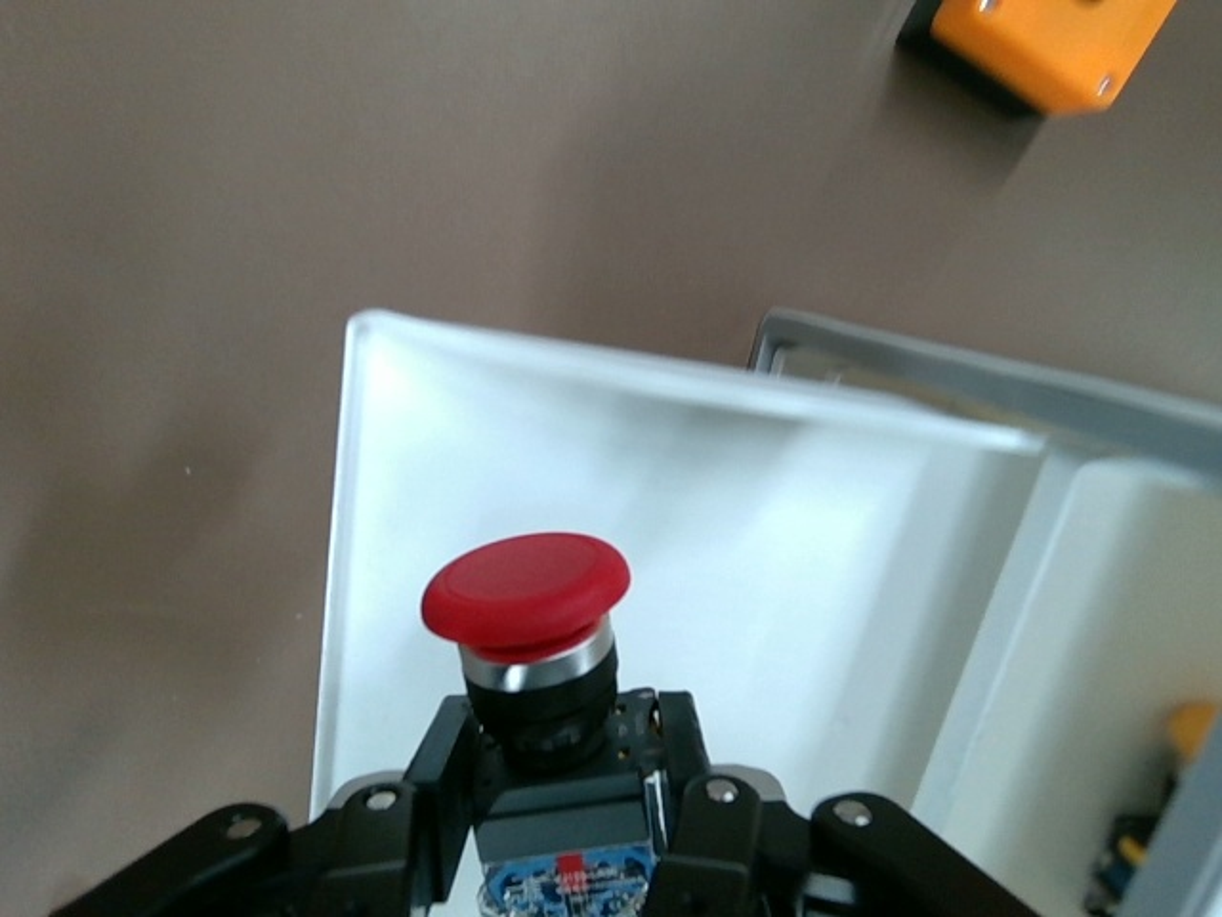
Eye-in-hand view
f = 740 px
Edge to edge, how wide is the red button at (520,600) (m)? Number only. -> 0.040
